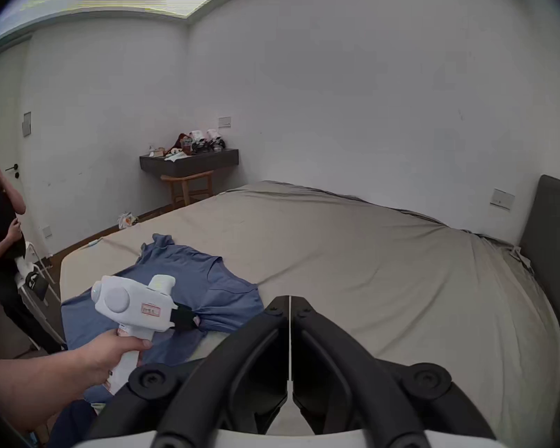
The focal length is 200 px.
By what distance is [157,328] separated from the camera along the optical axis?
24.5cm

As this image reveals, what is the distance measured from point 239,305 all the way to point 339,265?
13.38 inches

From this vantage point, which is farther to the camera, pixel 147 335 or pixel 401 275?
pixel 401 275

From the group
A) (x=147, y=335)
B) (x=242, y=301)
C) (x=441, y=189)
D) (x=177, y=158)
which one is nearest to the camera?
(x=147, y=335)

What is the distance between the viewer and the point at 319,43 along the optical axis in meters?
0.914

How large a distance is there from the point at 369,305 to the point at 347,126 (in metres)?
1.037

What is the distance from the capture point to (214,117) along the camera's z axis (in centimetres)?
165.4

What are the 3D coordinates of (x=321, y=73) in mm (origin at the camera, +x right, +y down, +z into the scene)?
(255, -961, 1011)

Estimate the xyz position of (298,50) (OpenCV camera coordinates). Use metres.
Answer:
(0.113, -1.187, 1.006)

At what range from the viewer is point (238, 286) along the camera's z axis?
534 millimetres

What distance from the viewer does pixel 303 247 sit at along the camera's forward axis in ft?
2.352

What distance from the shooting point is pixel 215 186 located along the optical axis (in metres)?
1.991

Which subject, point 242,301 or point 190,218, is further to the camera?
point 190,218

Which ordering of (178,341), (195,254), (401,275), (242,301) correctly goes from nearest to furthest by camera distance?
1. (178,341)
2. (242,301)
3. (401,275)
4. (195,254)

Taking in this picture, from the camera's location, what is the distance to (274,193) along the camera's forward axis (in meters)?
1.243

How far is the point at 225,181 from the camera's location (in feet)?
6.158

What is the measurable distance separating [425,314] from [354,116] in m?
1.095

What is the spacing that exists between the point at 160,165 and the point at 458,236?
2068 millimetres

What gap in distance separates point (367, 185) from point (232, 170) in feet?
3.931

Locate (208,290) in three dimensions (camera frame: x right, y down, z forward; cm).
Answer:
(-19.5, 18.3, 50.1)

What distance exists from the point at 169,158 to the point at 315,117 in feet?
3.541

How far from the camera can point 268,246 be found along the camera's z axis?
2.374 ft

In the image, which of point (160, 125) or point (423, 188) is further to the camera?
point (160, 125)
